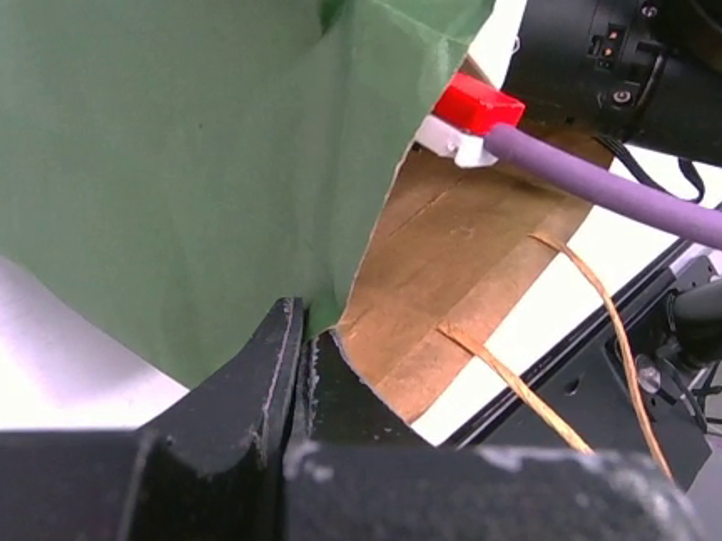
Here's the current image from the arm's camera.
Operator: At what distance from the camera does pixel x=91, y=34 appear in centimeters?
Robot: Roughly 15 cm
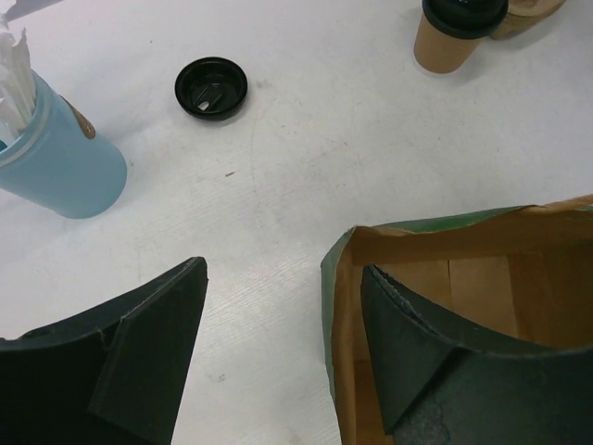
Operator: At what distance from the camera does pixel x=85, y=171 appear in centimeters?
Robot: Roughly 37 cm
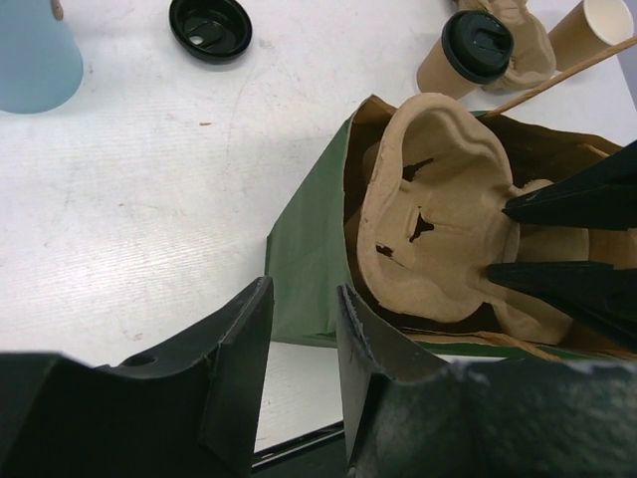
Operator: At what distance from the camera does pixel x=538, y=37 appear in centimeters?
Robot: Roughly 53 cm
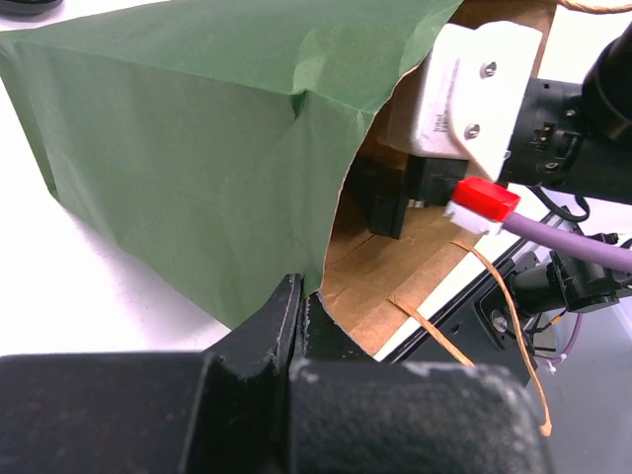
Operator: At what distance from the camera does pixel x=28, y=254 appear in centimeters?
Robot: Roughly 27 cm
